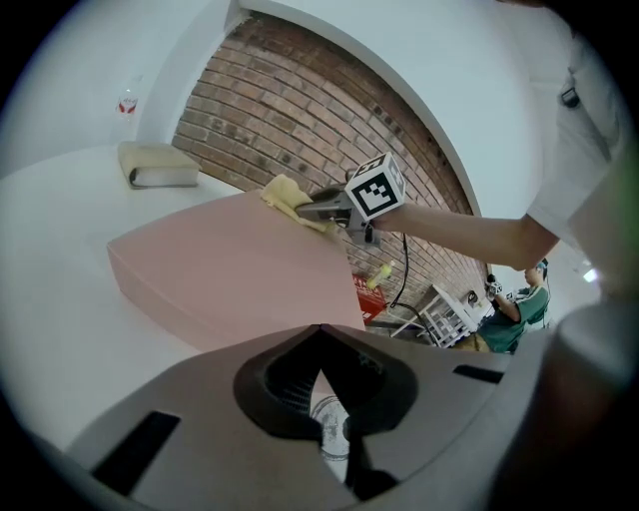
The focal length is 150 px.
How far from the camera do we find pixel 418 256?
3.446 feet

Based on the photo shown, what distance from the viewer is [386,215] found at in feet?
0.752

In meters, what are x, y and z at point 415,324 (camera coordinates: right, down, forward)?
(1.409, 1.035, 1.839)

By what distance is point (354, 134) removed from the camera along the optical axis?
0.544m

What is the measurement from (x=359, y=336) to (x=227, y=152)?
73.1 centimetres

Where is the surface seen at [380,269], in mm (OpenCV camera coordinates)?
(387, 103, 887)

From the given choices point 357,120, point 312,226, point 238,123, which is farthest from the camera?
point 357,120

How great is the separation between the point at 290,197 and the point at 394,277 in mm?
1122

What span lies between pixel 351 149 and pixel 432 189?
0.581 meters

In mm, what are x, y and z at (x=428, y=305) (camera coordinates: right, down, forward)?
(1129, 538, 1295)

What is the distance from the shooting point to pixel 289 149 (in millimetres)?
539

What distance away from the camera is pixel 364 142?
569 millimetres

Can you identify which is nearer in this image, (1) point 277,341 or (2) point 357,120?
(1) point 277,341

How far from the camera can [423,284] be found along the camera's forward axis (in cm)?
129.3

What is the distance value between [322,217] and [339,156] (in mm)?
486

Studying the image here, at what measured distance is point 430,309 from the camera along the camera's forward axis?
4.496 ft

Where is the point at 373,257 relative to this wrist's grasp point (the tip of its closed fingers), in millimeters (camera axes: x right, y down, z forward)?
(358, -22, 847)

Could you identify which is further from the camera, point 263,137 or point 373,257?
point 373,257

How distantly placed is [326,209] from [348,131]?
1.769 feet

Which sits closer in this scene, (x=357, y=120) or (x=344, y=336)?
(x=344, y=336)

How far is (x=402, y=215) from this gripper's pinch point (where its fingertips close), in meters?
0.202

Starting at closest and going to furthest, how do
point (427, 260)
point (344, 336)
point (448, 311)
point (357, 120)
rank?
point (344, 336), point (357, 120), point (427, 260), point (448, 311)

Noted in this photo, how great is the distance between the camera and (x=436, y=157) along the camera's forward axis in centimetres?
64.2

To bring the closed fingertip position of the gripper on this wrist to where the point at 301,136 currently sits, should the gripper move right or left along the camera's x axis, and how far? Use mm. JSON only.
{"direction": "left", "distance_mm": 76}

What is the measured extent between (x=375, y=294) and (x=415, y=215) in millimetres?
812

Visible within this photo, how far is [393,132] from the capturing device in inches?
21.75

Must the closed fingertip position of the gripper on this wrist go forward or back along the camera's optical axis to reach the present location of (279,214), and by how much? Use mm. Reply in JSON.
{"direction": "forward", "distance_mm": 173}
